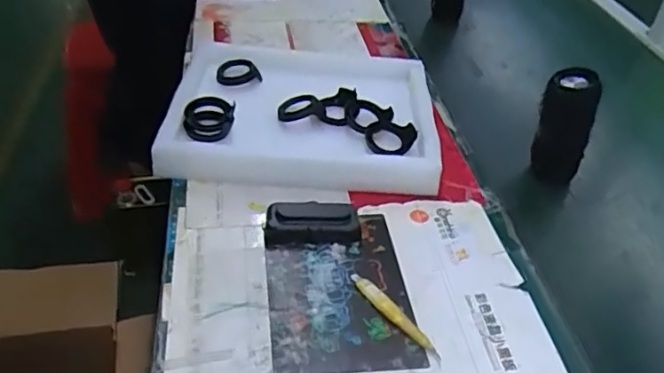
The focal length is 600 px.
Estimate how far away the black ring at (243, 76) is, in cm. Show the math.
Edge pixels: (216, 78), (260, 72)
Physical size across the line of sight ≈ 6.6 cm
Size in the image = √((260 − 216)² + (78 − 72)²) = 44 px
Distance = focal length × physical size ÷ size in the image = 600 × 6.6 ÷ 44 = 90.0 cm
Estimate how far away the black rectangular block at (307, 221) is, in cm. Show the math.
Edge pixels: (265, 226), (359, 222)
Physical size across the line of sight ≈ 10.7 cm
Size in the image = √((359 − 265)² + (226 − 222)²) = 94 px
Distance = focal length × physical size ÷ size in the image = 600 × 10.7 ÷ 94 = 68.3 cm
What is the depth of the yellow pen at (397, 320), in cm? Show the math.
Edge pixels: (354, 274), (439, 359)
Physical size across the line of sight ≈ 12.0 cm
Size in the image = √((439 − 354)² + (359 − 274)²) = 120 px
Distance = focal length × physical size ÷ size in the image = 600 × 12.0 ÷ 120 = 60.0 cm
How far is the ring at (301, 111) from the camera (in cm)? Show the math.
Edge pixels: (277, 114), (319, 101)
Physical size across the line of sight ≈ 6.0 cm
Size in the image = √((319 − 277)² + (114 − 101)²) = 44 px
Distance = focal length × physical size ÷ size in the image = 600 × 6.0 ÷ 44 = 81.8 cm
